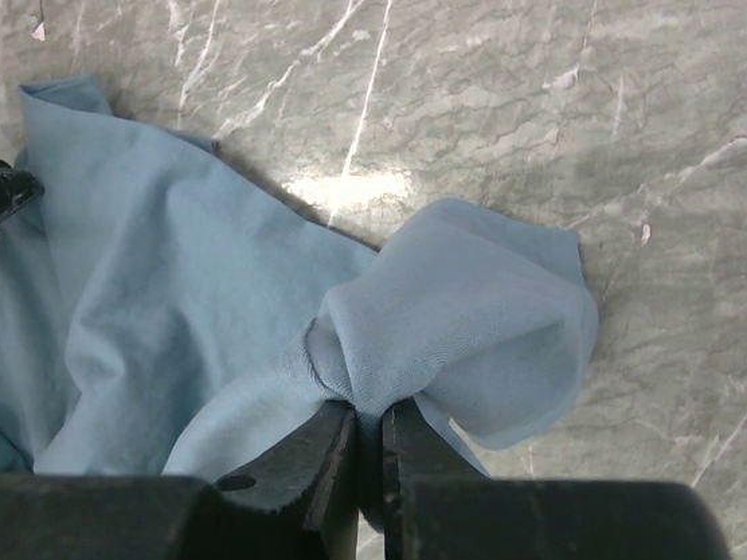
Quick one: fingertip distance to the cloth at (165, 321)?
0.195 m

